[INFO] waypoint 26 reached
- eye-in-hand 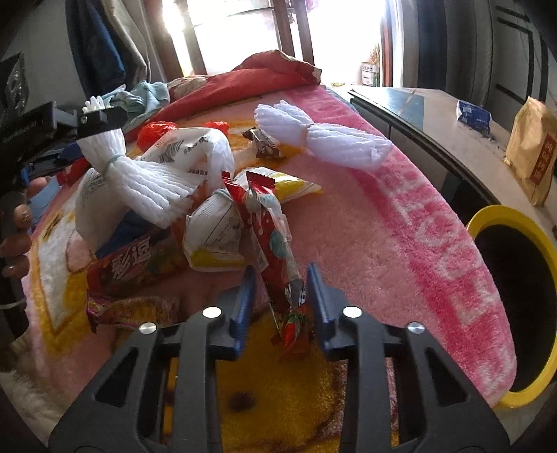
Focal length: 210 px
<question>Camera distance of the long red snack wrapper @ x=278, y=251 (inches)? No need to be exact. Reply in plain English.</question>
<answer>That's 4 inches.</answer>
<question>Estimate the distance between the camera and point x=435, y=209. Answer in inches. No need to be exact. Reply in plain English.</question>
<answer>About 6 inches.</answer>
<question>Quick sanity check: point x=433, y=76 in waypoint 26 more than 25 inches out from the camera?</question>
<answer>yes</answer>
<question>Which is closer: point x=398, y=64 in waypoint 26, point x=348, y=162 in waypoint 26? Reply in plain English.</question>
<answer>Looks like point x=348, y=162 in waypoint 26.</answer>
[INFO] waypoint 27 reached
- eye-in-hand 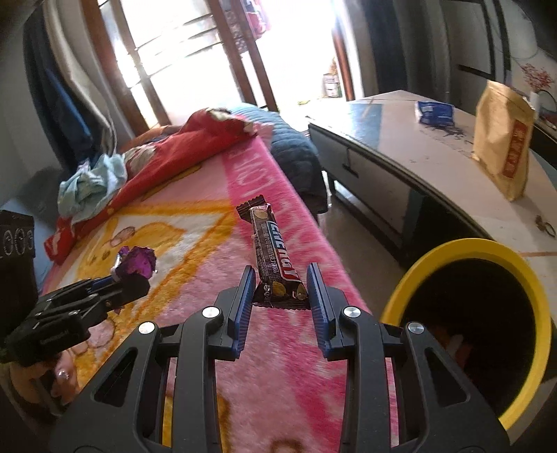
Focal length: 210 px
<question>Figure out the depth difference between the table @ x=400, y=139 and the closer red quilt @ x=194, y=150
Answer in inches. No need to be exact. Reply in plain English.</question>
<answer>Approximately 5 inches.</answer>
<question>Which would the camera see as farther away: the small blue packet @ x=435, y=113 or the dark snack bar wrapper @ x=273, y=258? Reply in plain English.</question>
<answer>That's the small blue packet.</answer>
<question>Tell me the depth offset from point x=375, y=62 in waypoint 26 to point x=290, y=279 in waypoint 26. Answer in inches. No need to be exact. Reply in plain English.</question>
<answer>Roughly -73 inches.</answer>
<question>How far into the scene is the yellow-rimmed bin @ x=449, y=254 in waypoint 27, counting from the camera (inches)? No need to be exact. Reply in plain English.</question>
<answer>It's 8 inches away.</answer>
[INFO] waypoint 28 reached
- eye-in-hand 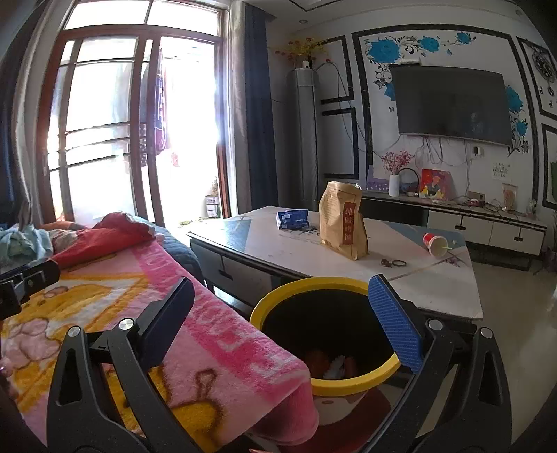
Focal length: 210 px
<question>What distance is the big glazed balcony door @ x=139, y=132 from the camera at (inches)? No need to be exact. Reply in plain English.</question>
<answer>The big glazed balcony door @ x=139, y=132 sits about 53 inches away.</answer>
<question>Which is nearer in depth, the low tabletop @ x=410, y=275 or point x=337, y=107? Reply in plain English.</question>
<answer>I'd say the low tabletop @ x=410, y=275.</answer>
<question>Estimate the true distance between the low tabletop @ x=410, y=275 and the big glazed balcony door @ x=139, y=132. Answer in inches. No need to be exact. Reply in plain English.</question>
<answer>Looks like 75 inches.</answer>
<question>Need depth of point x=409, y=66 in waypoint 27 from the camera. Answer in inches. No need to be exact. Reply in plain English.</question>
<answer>48 inches.</answer>
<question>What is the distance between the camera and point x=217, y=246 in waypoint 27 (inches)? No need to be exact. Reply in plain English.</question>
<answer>I'd say 10 inches.</answer>
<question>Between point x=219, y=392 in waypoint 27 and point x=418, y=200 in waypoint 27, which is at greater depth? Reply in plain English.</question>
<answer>The farther one is point x=418, y=200 in waypoint 27.</answer>
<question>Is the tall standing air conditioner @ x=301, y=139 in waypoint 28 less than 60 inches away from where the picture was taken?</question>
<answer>no</answer>
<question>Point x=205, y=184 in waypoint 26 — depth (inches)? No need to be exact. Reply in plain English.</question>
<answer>Roughly 5 inches.</answer>
